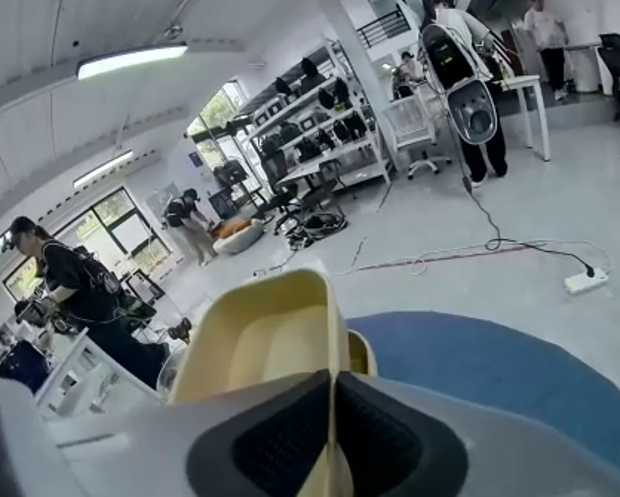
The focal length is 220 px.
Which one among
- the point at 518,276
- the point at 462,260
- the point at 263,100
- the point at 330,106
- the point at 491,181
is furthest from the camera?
the point at 263,100

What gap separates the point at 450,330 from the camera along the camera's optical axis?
0.586ft

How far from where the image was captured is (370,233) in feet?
6.007

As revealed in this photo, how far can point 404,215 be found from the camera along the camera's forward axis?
1780 mm

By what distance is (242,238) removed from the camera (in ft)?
11.042

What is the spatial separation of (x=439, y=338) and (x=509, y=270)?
1.048 metres

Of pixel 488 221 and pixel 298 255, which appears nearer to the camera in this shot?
pixel 488 221

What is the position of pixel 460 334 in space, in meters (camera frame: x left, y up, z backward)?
(-0.137, -0.078, -0.170)

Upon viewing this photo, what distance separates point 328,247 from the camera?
2025 mm

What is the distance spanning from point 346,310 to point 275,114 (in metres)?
2.750

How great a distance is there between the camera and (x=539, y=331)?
0.546 meters

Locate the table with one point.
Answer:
(534, 390)

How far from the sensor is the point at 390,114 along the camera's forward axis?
209.9cm

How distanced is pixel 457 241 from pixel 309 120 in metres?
2.399

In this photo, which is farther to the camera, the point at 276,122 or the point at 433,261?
the point at 276,122

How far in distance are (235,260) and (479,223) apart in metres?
2.997

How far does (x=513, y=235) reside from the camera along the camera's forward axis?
3.178 feet

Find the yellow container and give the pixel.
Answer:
(249,346)

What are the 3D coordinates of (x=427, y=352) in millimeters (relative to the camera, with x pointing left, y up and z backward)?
(-106, -94, -174)
